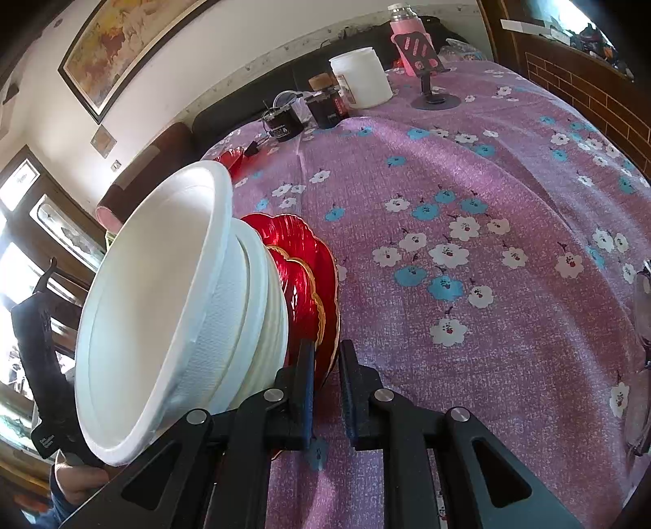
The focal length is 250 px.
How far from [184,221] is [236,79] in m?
1.822

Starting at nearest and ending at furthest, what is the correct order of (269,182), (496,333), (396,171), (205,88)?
(496,333) < (396,171) < (269,182) < (205,88)

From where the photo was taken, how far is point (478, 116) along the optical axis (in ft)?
0.739

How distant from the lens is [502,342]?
11.3 centimetres

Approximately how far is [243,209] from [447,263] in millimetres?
261

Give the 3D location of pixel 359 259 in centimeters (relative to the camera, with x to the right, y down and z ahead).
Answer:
(2.9, -1.7, 19.0)

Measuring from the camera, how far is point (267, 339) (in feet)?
0.309

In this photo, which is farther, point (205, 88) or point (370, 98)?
point (205, 88)

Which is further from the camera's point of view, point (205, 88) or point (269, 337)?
point (205, 88)

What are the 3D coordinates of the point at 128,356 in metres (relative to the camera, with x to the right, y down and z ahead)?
(-0.131, 0.051, 0.127)

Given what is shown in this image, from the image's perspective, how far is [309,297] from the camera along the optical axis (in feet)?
0.426

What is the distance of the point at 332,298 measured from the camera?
128 millimetres

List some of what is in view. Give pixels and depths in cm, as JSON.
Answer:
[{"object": "white bowls", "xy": [163, 301], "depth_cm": 13.6}, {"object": "red plates", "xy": [322, 261], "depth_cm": 14.2}, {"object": "phone stand", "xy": [425, 83], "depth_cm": 27.6}]

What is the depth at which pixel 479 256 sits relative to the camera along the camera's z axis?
14.7cm

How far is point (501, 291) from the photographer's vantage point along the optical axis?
12.8cm

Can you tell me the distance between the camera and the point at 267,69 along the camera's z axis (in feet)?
3.874

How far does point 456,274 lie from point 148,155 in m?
1.786

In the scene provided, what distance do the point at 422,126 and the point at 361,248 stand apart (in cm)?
20.5
